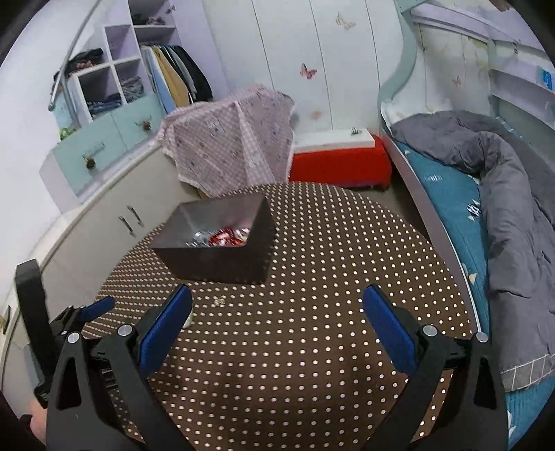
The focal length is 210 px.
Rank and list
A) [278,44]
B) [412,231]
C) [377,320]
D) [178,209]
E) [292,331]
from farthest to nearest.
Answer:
[278,44] → [178,209] → [412,231] → [292,331] → [377,320]

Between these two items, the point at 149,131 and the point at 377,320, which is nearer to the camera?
the point at 377,320

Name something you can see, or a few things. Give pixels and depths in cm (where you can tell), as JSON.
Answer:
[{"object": "white cabinet", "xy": [114, 236], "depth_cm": 70.1}, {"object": "red box", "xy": [340, 163], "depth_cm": 133.5}, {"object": "grey duvet", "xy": [503, 194]}]

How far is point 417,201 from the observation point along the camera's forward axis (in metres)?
0.854

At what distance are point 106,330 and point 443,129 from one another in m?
1.570

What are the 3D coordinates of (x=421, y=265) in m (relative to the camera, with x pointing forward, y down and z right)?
(0.205, 0.046, 0.170)

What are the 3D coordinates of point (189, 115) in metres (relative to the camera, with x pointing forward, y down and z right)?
(0.957, -0.586, -0.458)

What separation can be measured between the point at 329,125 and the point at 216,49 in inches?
42.01

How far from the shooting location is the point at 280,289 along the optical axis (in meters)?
0.236

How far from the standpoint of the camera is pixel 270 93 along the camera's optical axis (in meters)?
1.157

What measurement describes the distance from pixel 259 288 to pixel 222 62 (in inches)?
66.93

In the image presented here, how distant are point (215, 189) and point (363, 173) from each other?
965mm

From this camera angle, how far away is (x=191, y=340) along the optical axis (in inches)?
8.07

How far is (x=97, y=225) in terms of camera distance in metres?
0.620

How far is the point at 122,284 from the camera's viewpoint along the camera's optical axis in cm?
29.8

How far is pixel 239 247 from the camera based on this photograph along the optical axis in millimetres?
206

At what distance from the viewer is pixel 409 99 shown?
116.0cm

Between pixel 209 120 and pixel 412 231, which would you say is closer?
pixel 412 231
